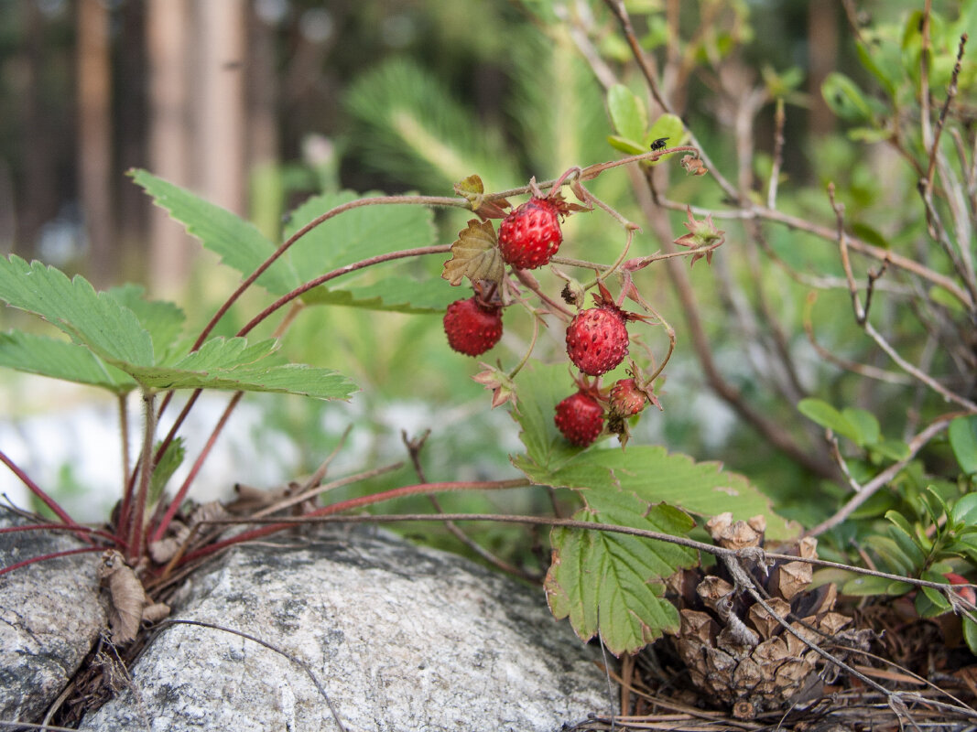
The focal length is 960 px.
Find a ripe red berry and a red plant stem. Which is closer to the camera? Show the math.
Ripe red berry: at (530, 233), depth ≈ 15.4 cm
Red plant stem: at (356, 505), depth ≈ 19.6 cm
Depths: 15.4 < 19.6
Answer: ripe red berry
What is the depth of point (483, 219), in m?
0.163
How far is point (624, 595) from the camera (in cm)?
17.9
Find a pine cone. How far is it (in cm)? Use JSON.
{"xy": [752, 632], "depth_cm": 17.5}
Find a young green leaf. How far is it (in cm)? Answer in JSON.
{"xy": [626, 464], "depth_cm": 19.5}
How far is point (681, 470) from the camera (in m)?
0.196
